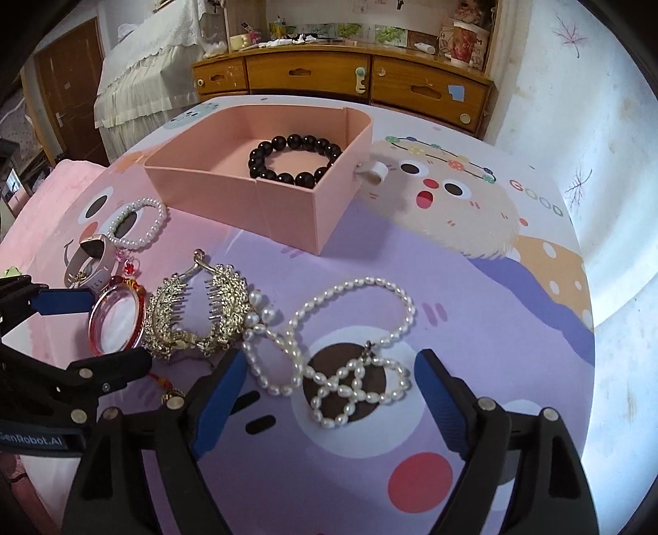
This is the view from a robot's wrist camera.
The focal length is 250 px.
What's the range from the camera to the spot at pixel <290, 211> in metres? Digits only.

0.131

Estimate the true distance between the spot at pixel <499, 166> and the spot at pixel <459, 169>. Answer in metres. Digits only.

0.078

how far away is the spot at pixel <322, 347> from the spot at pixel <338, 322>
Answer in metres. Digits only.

0.016

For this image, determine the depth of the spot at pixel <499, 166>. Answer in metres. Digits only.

0.232

